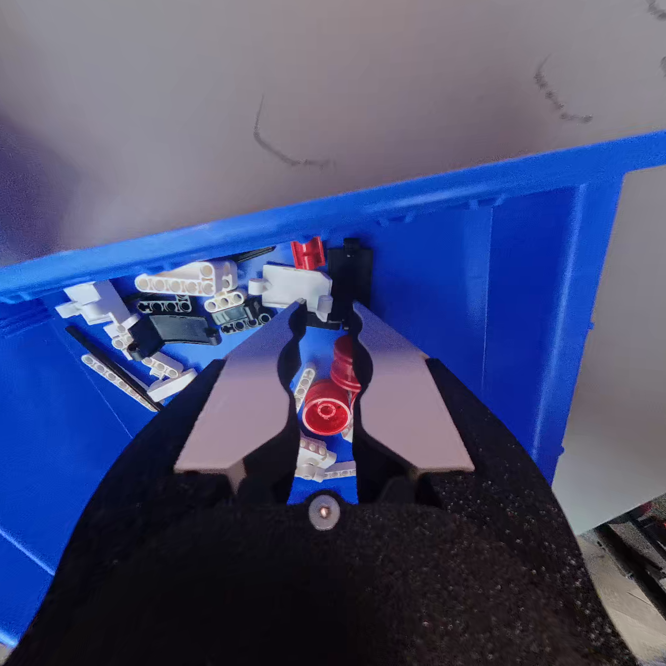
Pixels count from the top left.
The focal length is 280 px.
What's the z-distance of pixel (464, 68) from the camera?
Approximately 11.9 centimeters.
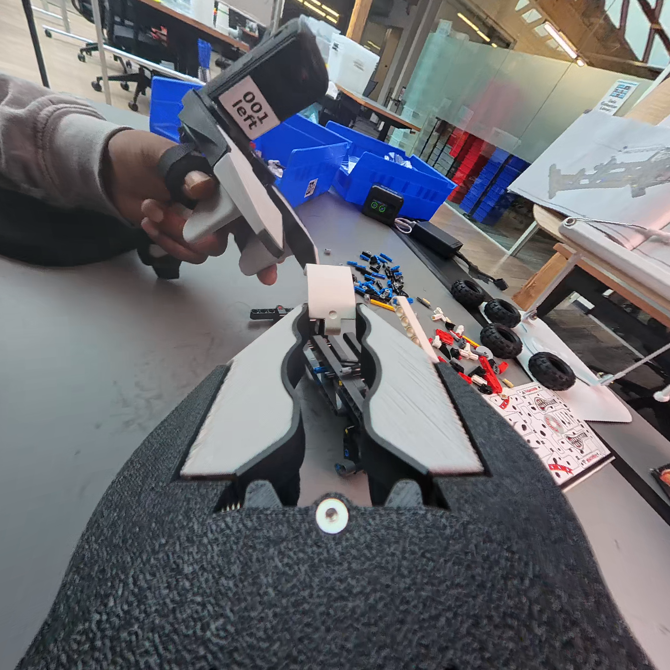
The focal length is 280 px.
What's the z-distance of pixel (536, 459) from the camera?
Approximately 6.6 centimeters.
